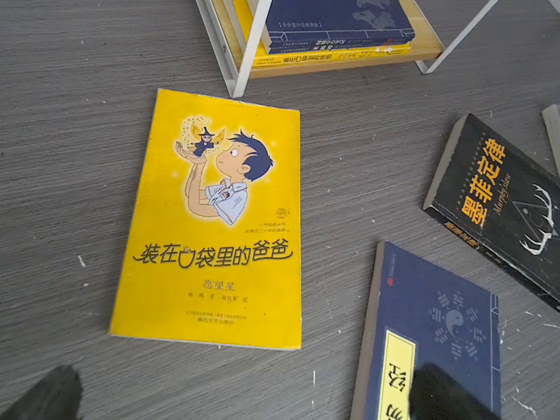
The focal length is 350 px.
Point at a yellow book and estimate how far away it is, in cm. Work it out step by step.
Pixel: (211, 285)
Endpoints: (204, 342), (224, 99)
Size in pixels = sqrt((224 - 204)^2 + (342 - 99)^2) = 244 px
Actual size: about 21.1 cm
Depth = focal length * actual size / size in pixels = 350 * 21.1 / 244 = 30.3 cm
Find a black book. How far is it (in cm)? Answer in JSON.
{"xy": [497, 198], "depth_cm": 39.2}
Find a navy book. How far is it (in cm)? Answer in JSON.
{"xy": [432, 317], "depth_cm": 32.0}
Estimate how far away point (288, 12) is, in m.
0.346
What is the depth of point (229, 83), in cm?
37.6
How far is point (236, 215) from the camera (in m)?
0.308
